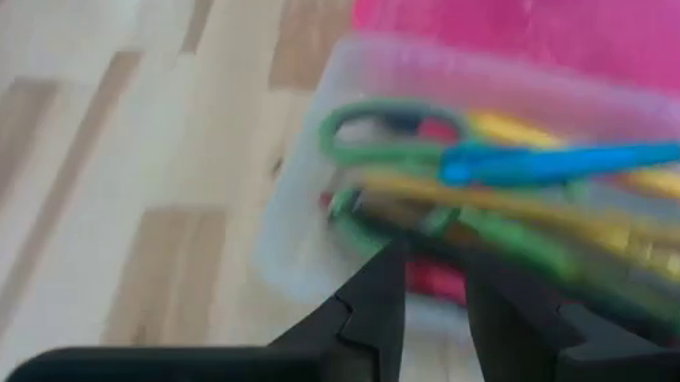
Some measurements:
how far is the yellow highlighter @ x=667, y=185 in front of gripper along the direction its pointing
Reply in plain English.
4.3 in along the approach axis.
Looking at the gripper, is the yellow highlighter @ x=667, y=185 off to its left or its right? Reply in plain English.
right
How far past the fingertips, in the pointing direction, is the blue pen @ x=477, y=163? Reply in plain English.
Something like 3.7 in.
